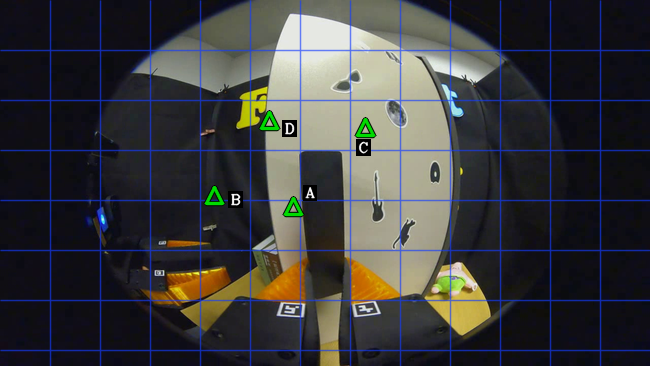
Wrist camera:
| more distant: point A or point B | Point B |
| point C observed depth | 14.4 centimetres |
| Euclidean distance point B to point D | 94.5 centimetres |
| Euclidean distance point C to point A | 10.6 centimetres |
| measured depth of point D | 12.1 centimetres |
